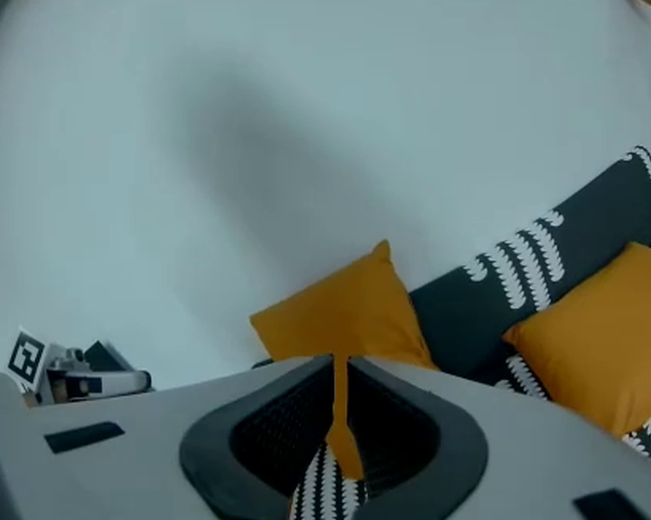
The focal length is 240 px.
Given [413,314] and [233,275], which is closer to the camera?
[413,314]

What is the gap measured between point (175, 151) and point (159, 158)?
50 mm

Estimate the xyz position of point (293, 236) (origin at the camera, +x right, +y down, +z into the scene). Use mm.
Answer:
(-73, -54, 545)

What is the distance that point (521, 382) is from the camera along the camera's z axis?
464mm

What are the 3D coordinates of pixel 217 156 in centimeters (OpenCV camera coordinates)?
(-24.3, -22.4, 48.1)

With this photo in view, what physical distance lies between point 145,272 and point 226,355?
1.122 ft

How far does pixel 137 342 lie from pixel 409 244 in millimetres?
949

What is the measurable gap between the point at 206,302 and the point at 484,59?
0.914m

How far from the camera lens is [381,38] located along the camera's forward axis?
1.182 ft

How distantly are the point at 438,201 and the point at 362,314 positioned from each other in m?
0.299

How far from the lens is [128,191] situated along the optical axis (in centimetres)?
52.2

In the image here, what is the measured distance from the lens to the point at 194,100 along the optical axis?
16.99 inches

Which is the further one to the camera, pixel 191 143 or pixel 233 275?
pixel 233 275

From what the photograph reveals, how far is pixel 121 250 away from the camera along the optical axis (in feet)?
1.944

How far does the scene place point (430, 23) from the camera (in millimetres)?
333

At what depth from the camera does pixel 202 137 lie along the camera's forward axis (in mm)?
464

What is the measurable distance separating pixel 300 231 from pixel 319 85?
31.7cm

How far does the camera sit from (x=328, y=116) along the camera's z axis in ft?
1.435

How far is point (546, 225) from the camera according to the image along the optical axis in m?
0.450

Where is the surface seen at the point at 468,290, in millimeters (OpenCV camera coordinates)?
(335, 76, 510)

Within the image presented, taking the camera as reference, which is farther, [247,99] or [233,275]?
[233,275]
